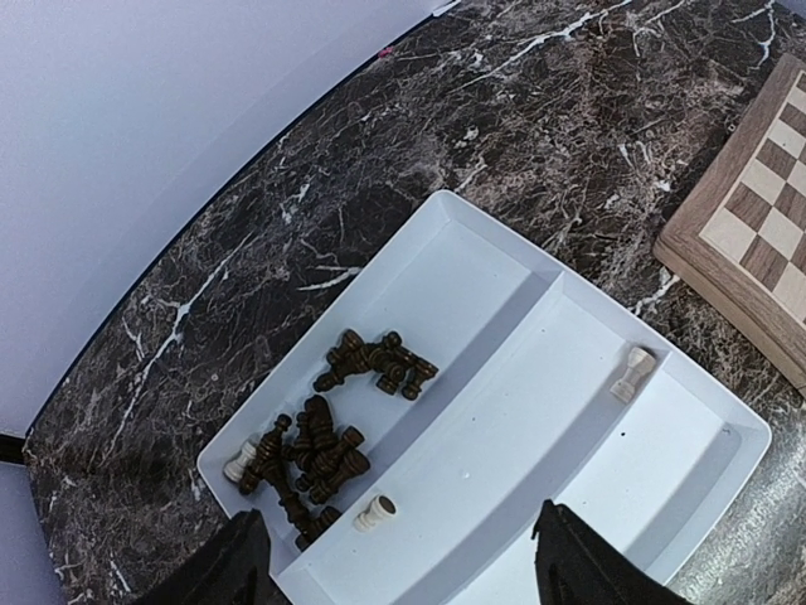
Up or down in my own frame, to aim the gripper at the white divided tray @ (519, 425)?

Down

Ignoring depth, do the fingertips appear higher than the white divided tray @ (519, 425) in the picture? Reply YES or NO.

NO

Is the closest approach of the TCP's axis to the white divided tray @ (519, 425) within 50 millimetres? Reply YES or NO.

NO

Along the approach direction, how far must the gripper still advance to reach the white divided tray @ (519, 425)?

13.7 centimetres

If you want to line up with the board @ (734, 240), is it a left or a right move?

Right

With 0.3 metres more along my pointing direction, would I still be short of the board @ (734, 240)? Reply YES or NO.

NO

